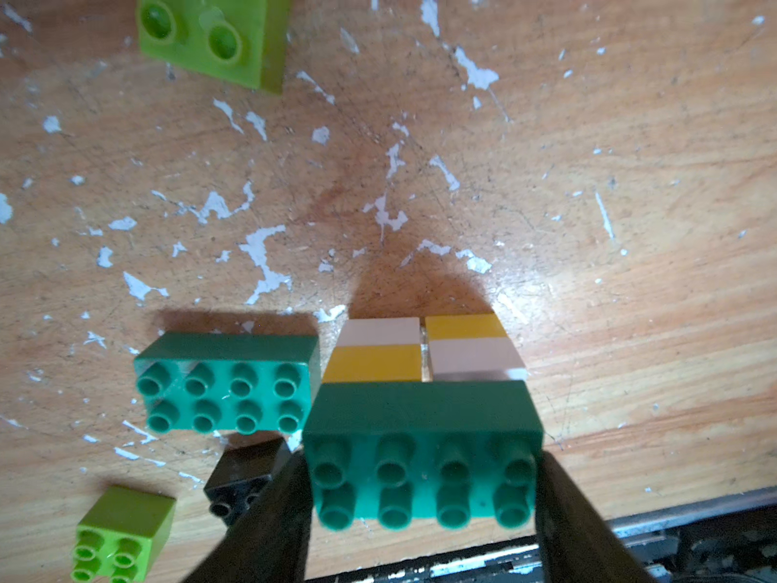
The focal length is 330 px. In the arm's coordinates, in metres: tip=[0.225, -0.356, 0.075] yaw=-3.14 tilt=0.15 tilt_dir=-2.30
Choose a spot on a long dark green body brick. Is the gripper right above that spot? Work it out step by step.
Long dark green body brick: at (415, 450)
Going straight down, the gripper lands at: (419, 468)
Offset right in the picture ≈ -0.002 m
Offset up in the picture ≈ 0.012 m
Picture right, in the arm's axes = (cos(yaw), sin(yaw)) = (cos(-3.14), sin(-3.14)) = (-1.000, -0.002)
Picture up, in the arm's axes = (-sin(yaw), cos(yaw)) = (0.002, -1.000)
Move = offset right × picture right + offset up × picture up = -0.002 × (-1.000, -0.002) + 0.012 × (0.002, -1.000) = (0.002, -0.012) m
New position = tip + move = (0.225, -0.356) + (0.002, -0.012) = (0.227, -0.368) m
Distance to move = √(0.002² + (-0.012)²) = 0.012 m
Lined up (within 0.02 m)? 0.012 < 0.02, so yes
